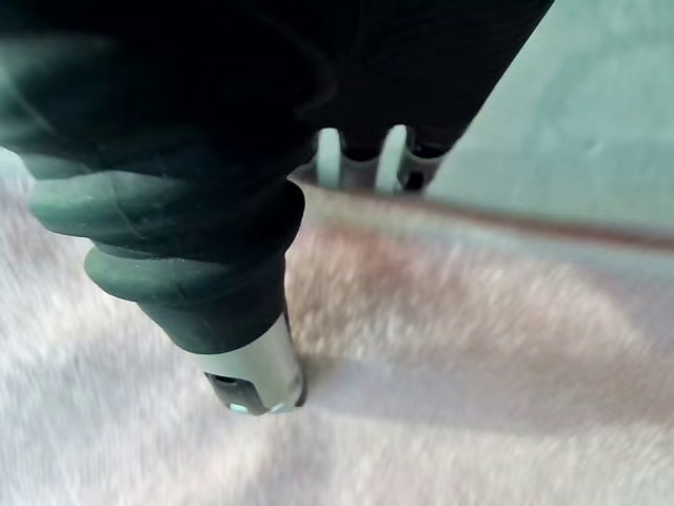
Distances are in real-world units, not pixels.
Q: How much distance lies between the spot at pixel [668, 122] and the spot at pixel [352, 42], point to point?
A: 213mm
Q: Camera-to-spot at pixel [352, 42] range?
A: 54mm
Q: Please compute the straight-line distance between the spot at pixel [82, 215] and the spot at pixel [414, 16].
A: 62mm
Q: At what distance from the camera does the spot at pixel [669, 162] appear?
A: 168mm
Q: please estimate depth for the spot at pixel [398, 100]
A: 74mm
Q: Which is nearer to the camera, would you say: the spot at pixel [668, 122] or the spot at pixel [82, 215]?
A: the spot at pixel [82, 215]
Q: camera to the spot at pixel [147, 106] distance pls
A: 41mm
